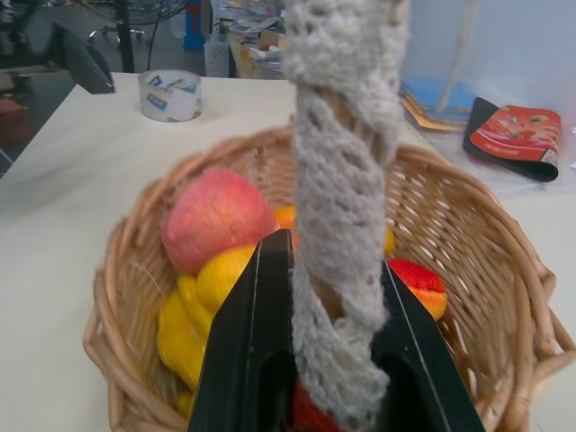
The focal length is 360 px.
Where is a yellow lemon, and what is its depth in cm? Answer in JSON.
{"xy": [222, 270], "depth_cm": 16.2}
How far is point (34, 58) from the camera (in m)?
0.213
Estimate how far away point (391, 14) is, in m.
0.054
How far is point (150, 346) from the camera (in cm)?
17.7
